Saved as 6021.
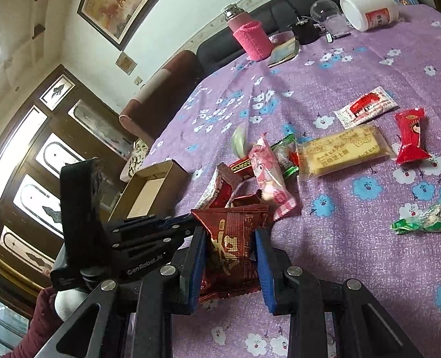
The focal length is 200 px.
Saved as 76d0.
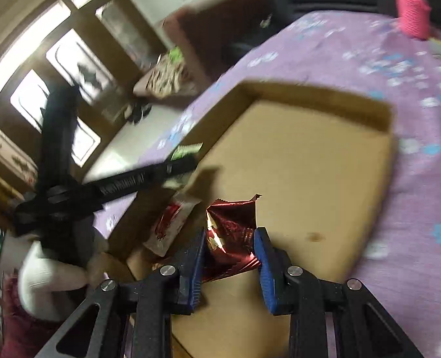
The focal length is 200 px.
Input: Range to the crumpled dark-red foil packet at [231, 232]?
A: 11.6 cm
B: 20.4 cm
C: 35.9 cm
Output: A
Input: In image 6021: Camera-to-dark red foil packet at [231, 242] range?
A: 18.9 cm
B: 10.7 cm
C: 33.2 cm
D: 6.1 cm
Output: B
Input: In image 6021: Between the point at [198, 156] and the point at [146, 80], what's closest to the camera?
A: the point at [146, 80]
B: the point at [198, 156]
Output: B
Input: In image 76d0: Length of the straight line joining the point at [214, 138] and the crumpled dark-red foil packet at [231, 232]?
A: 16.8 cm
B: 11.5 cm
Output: A
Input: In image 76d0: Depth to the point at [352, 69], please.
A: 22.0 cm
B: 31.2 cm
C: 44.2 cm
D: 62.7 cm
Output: A
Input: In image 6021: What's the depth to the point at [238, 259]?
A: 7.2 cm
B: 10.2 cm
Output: B
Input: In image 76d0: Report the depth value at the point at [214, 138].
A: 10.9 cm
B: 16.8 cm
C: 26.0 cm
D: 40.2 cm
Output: C
